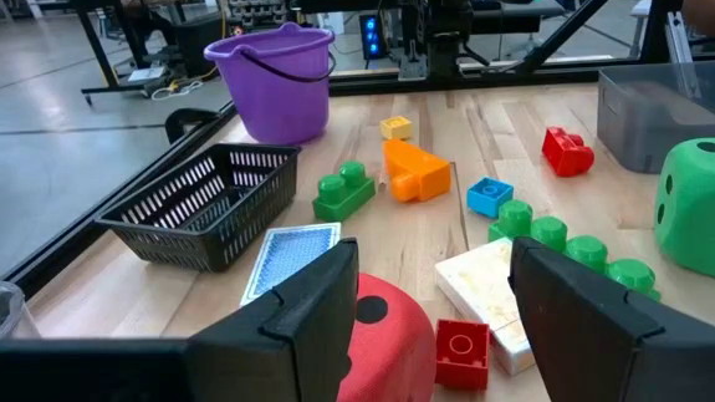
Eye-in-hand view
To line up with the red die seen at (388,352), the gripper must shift left.
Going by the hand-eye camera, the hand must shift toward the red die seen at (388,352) down.
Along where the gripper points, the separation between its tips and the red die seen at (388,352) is 3.6 centimeters.
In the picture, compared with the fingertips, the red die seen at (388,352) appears lower.
